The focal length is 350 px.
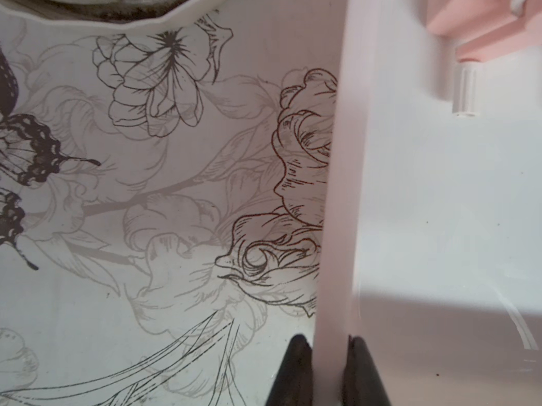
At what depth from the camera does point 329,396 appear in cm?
8.0

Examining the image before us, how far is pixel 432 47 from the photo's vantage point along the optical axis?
12.7cm

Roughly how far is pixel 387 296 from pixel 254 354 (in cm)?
6.0

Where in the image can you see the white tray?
[346, 125]

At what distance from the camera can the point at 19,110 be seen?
154 millimetres

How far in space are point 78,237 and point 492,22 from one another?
175 mm

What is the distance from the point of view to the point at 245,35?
14.5cm

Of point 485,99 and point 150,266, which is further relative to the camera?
point 150,266

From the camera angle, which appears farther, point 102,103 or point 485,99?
point 102,103

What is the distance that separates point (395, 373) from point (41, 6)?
195 millimetres

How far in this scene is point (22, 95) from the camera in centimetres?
15.3

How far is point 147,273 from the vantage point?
15.6 centimetres

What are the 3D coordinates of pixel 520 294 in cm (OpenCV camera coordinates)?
(10.6, 3.7, 13.7)

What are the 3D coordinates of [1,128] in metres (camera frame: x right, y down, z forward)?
(-0.104, -0.029, 0.155)

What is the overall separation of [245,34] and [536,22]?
10.8 centimetres

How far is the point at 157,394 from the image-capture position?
16.0 centimetres

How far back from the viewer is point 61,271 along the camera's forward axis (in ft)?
0.519
